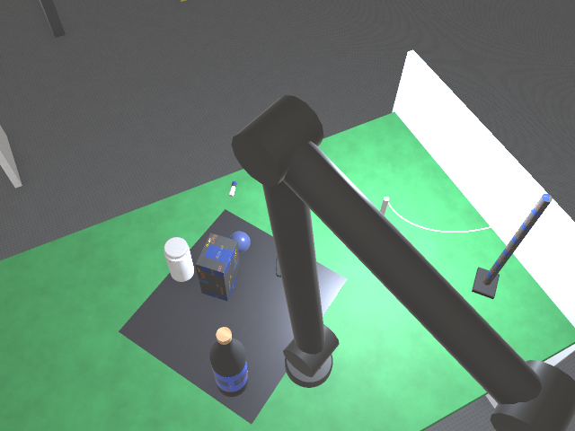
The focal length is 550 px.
[request] Distance from camera to the jar at pixel (179,259): does it exceed 0.8 metres?
A. No
B. Yes
[reply] B. Yes
[request] Distance from camera to the box at pixel (218,267): does it exceed 3 metres?
A. No
B. Yes
[reply] A. No
[request] Distance from camera to the point at (163,222): does it exceed 1.2 metres?
A. Yes
B. No
[reply] A. Yes
